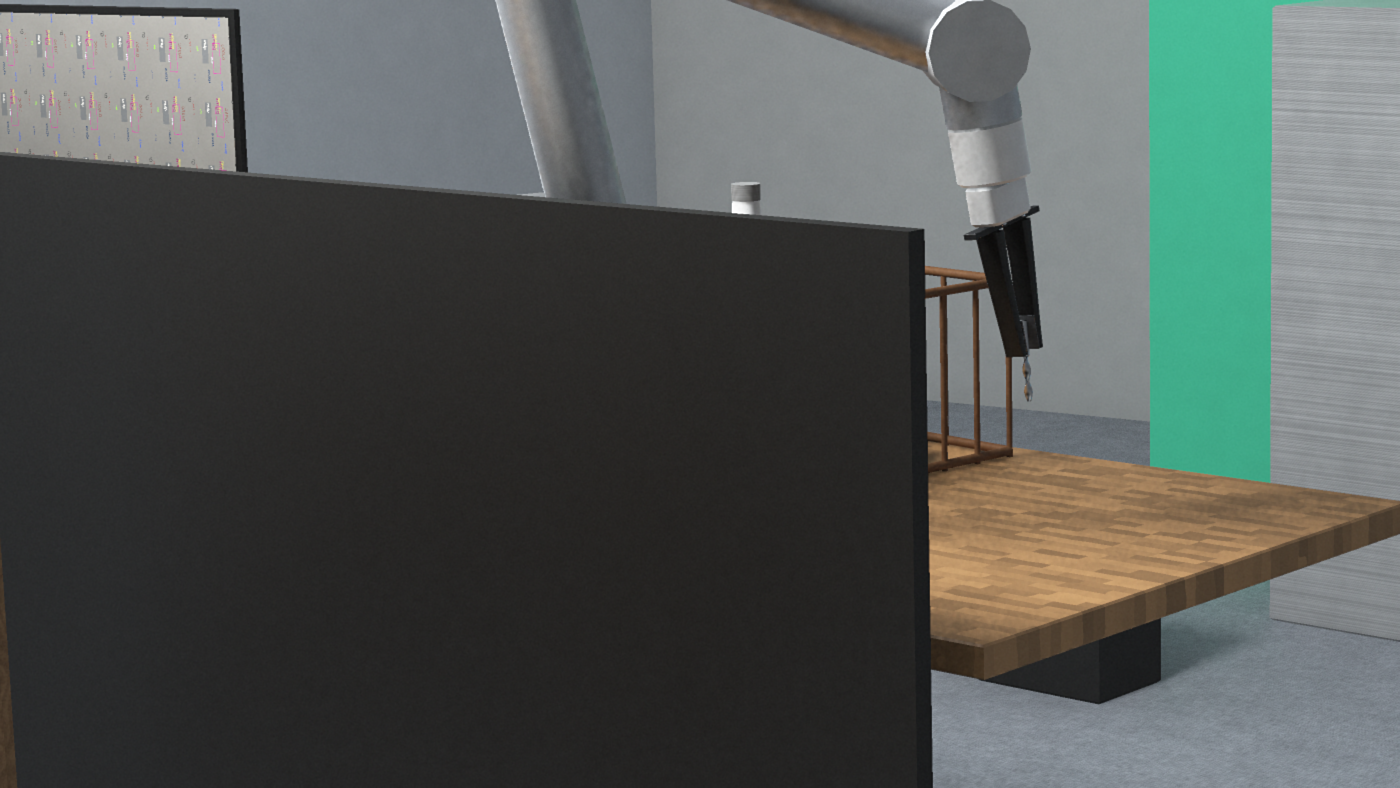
[request] Could you check if the spot at column 214, row 106 is closer to the camera than 100 centimetres?
[reply] No
[request] Can you tell how far the spot at column 161, row 46 is from the camera in cm? Number only.
[reply] 336
[request] Nearer to camera: the spot at column 1021, row 297, or the spot at column 817, row 157?
[reply] spot at column 1021, row 297
[request] Distance of the spot at column 975, row 404 from the lens in cm? Number only.
[reply] 330
[request] Would you say the spot at column 1038, row 372 or the spot at column 53, row 9 is farther from the camera?
[reply] spot at column 1038, row 372
[request] Give the 3D distance separating the spot at column 161, row 46 and the spot at column 817, row 157. Measure in cm. Number only.
[reply] 390
